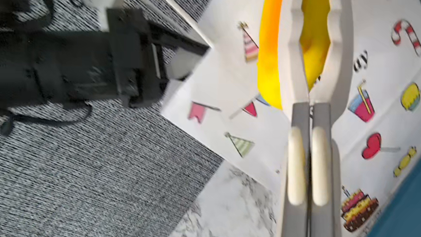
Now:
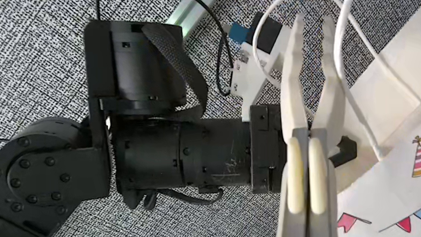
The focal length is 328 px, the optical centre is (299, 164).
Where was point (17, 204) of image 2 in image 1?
moved
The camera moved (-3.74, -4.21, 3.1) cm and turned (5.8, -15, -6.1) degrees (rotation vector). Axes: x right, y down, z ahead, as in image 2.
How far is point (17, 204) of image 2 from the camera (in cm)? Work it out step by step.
Match in image 1: it moved, so can't triangulate
Estimated depth: about 21.9 cm
